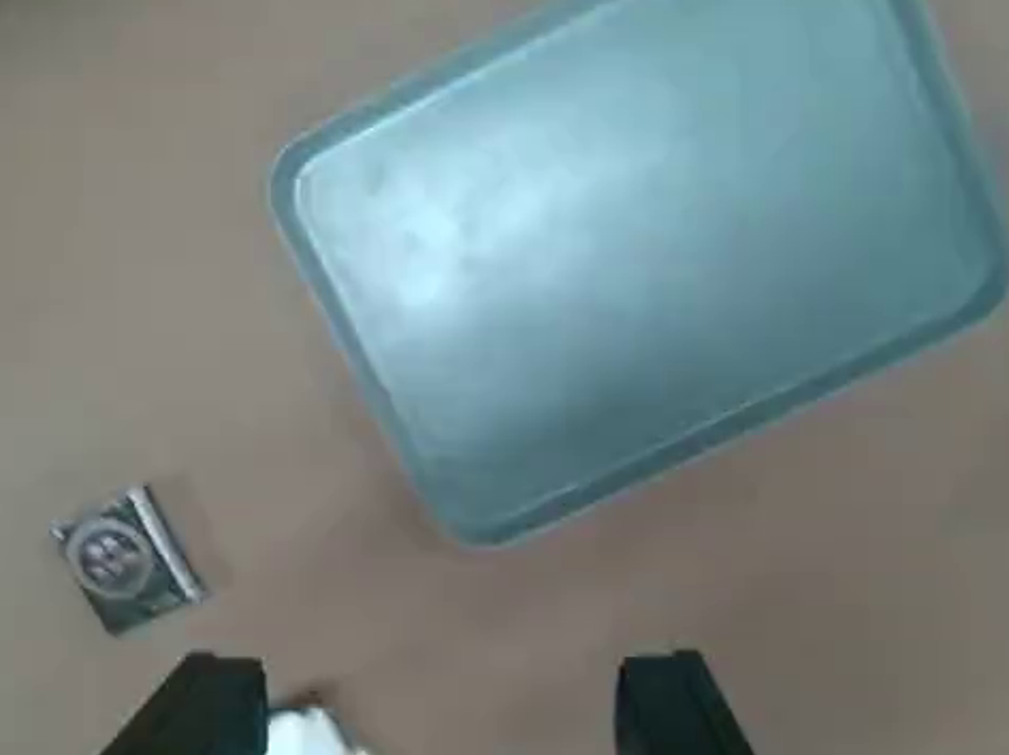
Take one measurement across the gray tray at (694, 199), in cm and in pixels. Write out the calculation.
True span ≈ 35.5 cm
Edges: (348, 357), (945, 73)
Span in the image = √((945 - 348)² + (357 - 73)²) = 661 px
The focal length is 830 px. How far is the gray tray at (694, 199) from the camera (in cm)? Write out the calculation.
Depth = focal length · true span / span in the image = 830 · 35.5 / 661 = 44.6 cm
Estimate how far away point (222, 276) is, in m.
0.46
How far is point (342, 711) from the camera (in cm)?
50.6
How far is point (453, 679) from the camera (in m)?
0.50
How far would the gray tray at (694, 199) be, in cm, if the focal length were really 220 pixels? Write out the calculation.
Depth = focal length · true span / span in the image = 220 · 35.5 / 661 = 11.8 cm
